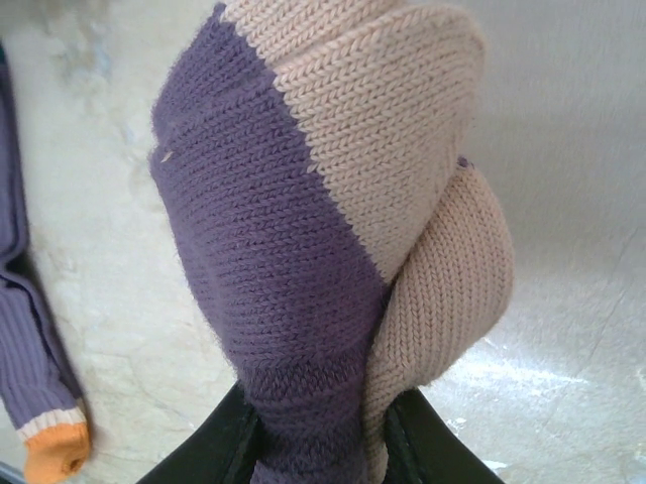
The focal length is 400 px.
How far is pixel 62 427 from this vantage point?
280 mm

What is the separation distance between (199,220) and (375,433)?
0.157 feet

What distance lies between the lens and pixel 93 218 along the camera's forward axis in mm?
244

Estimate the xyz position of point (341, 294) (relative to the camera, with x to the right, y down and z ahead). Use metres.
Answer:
(0.003, 0.009, 0.063)

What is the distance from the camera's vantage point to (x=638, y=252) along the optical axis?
0.406ft

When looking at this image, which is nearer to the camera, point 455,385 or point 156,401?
point 455,385

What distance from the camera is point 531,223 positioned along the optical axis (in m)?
0.136

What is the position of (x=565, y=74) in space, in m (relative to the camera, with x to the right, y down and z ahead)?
(0.078, -0.053, 0.125)

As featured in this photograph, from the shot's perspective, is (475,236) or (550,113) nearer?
(475,236)

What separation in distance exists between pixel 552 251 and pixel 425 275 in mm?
91

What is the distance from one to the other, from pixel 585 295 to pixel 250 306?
122mm

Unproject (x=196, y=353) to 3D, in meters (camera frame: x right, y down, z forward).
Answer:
(-0.069, 0.064, 0.221)

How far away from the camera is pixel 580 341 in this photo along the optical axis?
5.30 inches

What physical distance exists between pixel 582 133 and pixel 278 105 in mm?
116

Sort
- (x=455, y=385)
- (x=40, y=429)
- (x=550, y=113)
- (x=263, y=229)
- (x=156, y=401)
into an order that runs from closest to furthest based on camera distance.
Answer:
(x=263, y=229)
(x=550, y=113)
(x=455, y=385)
(x=156, y=401)
(x=40, y=429)

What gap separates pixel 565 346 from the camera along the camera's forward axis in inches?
5.39

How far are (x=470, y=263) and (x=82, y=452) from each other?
31.1 cm

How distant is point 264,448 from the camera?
6.8cm

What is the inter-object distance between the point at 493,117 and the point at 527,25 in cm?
3.0

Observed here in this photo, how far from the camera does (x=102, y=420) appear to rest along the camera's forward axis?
27.5 centimetres

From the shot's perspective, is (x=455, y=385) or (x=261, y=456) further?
(x=455, y=385)

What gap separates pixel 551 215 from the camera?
0.436 feet

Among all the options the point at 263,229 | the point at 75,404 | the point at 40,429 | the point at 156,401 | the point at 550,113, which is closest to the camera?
the point at 263,229
